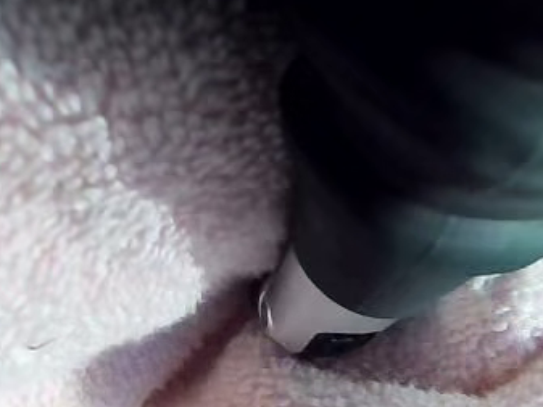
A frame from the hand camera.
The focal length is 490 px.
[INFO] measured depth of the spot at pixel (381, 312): 6.5cm
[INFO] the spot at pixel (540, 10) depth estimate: 4.7cm
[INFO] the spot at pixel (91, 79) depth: 8.0cm
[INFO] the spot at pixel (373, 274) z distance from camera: 6.5cm
